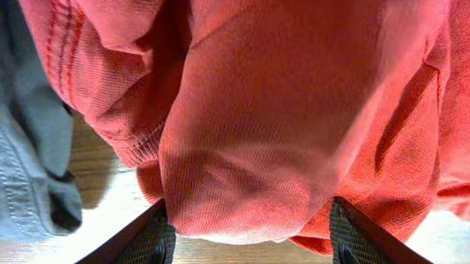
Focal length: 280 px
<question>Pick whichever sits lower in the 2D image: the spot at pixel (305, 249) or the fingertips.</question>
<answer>The spot at pixel (305, 249)</answer>
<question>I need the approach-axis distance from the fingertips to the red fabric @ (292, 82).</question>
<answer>12 mm</answer>
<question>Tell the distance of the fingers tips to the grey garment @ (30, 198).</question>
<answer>118 mm</answer>
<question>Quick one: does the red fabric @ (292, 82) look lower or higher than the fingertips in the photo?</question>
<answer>Higher</answer>
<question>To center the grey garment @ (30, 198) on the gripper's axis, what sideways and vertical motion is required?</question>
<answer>Left 110 mm, down 25 mm</answer>
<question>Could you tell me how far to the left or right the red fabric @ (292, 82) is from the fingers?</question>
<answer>Right 13 mm</answer>
